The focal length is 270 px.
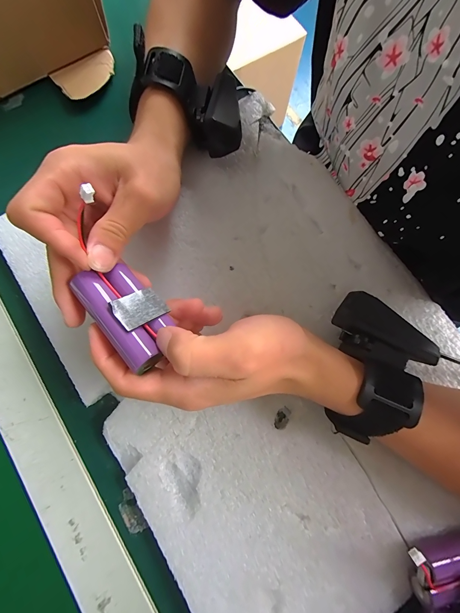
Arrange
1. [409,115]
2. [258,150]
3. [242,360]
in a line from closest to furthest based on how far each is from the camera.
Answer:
[242,360] < [409,115] < [258,150]

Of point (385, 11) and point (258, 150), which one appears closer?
point (385, 11)

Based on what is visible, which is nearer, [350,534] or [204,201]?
[350,534]

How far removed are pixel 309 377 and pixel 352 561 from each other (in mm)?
138

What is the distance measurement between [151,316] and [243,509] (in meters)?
0.15

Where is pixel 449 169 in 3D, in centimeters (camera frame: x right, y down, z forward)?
(15.1, -9.5, 18.8)

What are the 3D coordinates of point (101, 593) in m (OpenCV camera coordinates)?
(-0.087, 0.194, 0.185)

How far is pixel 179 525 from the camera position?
0.610 feet

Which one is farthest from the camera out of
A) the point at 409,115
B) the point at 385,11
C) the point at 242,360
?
the point at 409,115

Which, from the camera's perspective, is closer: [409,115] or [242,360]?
[242,360]

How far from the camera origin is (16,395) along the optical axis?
0.21m

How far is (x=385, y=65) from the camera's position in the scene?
0.613ft

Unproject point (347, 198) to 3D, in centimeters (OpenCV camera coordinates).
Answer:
(10.8, -10.0, 25.2)

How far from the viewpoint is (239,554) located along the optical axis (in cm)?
18.4

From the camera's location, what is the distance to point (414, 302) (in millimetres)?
231

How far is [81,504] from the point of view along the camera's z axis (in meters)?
0.20

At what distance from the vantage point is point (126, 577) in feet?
0.62

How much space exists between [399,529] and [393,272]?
7.52 inches

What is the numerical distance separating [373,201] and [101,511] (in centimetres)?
33.0

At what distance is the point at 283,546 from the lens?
0.609ft

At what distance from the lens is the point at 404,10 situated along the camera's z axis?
0.547 feet

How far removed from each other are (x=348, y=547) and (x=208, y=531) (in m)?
0.10

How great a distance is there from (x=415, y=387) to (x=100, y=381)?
8.37 inches
